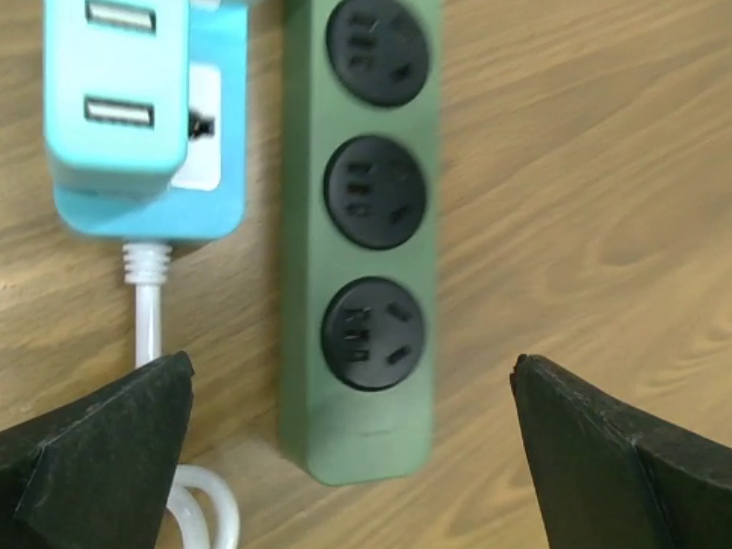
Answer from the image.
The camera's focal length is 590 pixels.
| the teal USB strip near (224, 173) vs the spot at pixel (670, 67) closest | the teal USB strip near (224, 173) |
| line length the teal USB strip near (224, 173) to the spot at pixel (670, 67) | 23.4 cm |
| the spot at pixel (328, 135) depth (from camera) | 18.2 cm |
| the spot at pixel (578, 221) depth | 26.2 cm |
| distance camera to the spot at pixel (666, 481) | 7.3 cm |
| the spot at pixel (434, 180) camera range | 19.6 cm |
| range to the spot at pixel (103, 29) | 11.2 cm |
